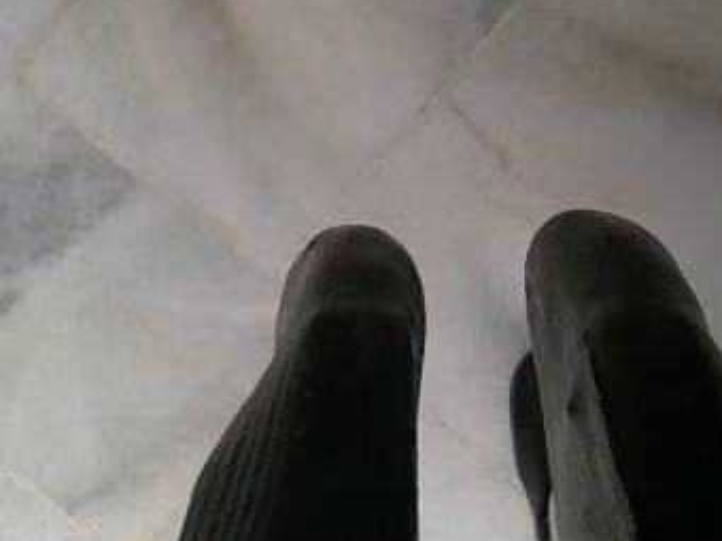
[INFO] depth at pixel (113, 450): 70.3 centimeters
[INFO] depth of the floor tiles at (26, 162): 71.1 centimeters
[INFO] depth to pixel (591, 58): 65.6 centimeters
[INFO] camera range to pixel (457, 215): 66.5 centimeters
[INFO] depth reading for pixel (487, 298): 65.8 centimeters
[INFO] Euclidean distance the floor tiles at (26, 162) to pixel (576, 221): 68.2 centimeters
[INFO] pixel (100, 276) vs pixel (576, 221) closest: Pixel (576, 221)
